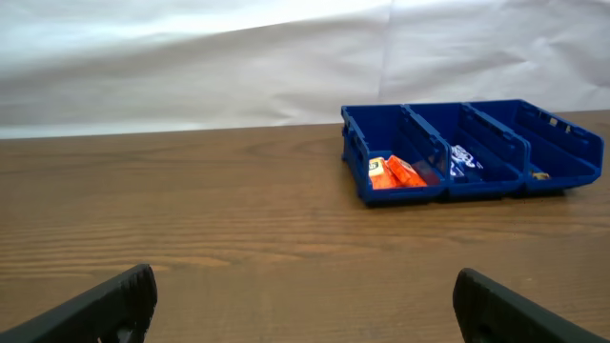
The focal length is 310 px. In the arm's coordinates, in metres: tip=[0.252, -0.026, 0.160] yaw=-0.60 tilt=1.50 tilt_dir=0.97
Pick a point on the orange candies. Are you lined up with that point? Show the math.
Orange candies: pixel (396, 171)
Going straight down, the gripper lands: below the image
Offset right in the image ~ 0.107 m
Offset up in the image ~ 0.283 m
Image right, in the arm's axes = (cos(yaw), sin(yaw)) = (cos(-0.60), sin(-0.60)) = (0.825, -0.565)
Image up, in the arm's axes = (-sin(yaw), cos(yaw)) = (0.565, 0.825)
Move = offset right * image right + offset up * image up = 0.107 * (0.825, -0.565) + 0.283 * (0.565, 0.825) = (0.248, 0.173) m
Goal = tip + move = (0.252, -0.026) + (0.248, 0.173) = (0.500, 0.147) m
Length of the move = sqrt(0.248**2 + 0.173**2) = 0.302 m
Lined up (within 0.02 m)? 0.302 >= 0.02, so no
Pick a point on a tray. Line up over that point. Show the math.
Tray: pixel (477, 129)
Going straight down, the gripper lands: below the image
Offset right in the image ~ 0.234 m
Offset up in the image ~ 0.364 m
Image right, in the arm's axes = (cos(yaw), sin(yaw)) = (cos(-0.60), sin(-0.60)) = (0.825, -0.565)
Image up, in the arm's axes = (-sin(yaw), cos(yaw)) = (0.565, 0.825)
Move = offset right * image right + offset up * image up = 0.234 * (0.825, -0.565) + 0.364 * (0.565, 0.825) = (0.399, 0.168) m
Goal = tip + move = (0.252, -0.026) + (0.399, 0.168) = (0.651, 0.142) m
Length of the move = sqrt(0.399**2 + 0.168**2) = 0.433 m
Lined up before the move (within 0.02 m)? 0.433 >= 0.02, so no
